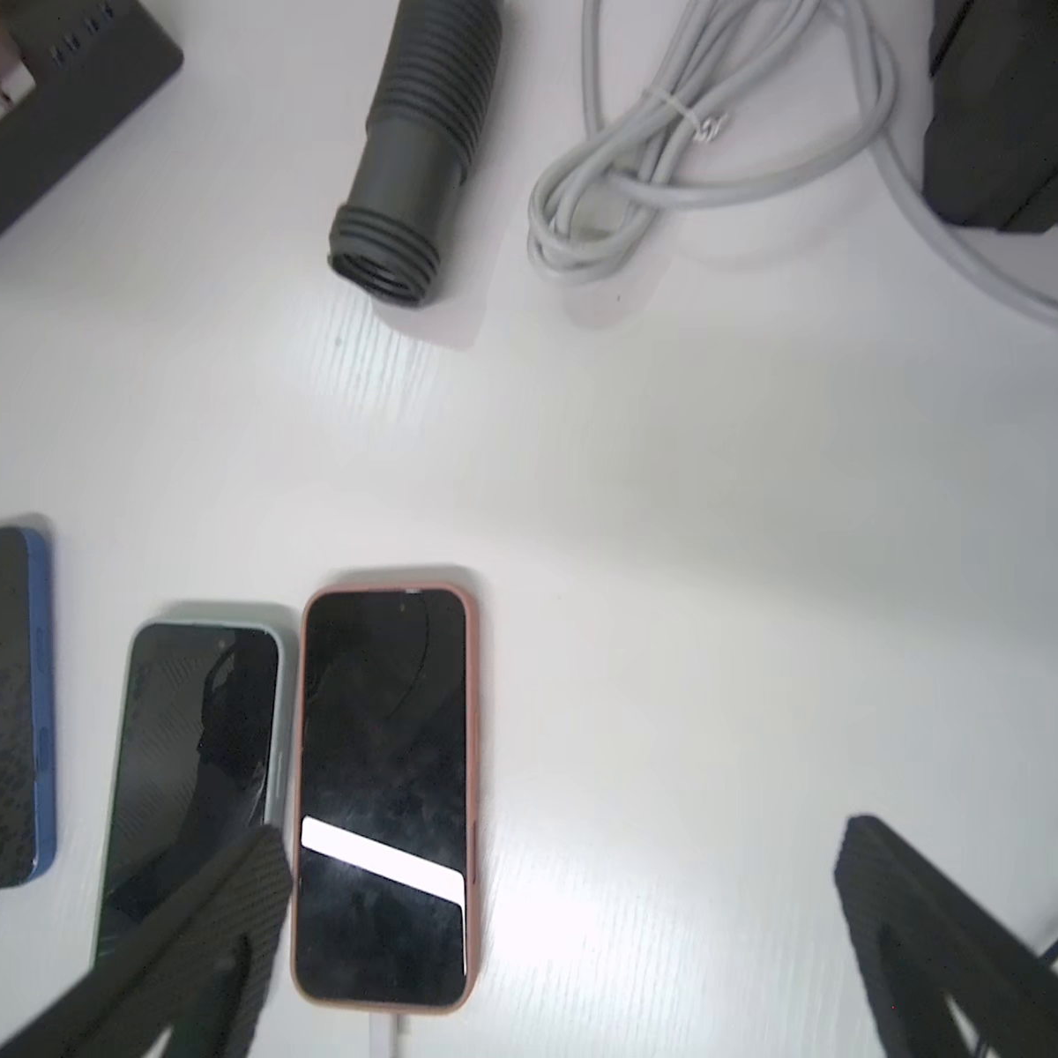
Operator: Determine the physical width of the phone at column 386, row 718.
Robot: 75 mm
Operator: What distance separates the black power strip at column 99, row 53 from the camera?
Robot: 286 mm
